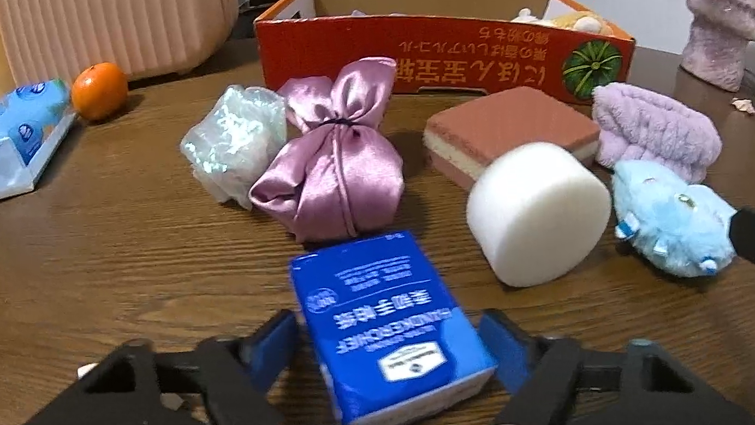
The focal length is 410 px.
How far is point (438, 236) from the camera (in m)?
0.210
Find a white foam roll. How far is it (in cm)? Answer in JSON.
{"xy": [539, 210], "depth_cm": 15.0}
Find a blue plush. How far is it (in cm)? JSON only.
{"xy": [676, 222], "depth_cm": 16.6}
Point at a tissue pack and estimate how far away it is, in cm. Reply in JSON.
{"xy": [399, 353], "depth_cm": 12.8}
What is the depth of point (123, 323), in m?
0.164
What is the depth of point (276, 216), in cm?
18.7
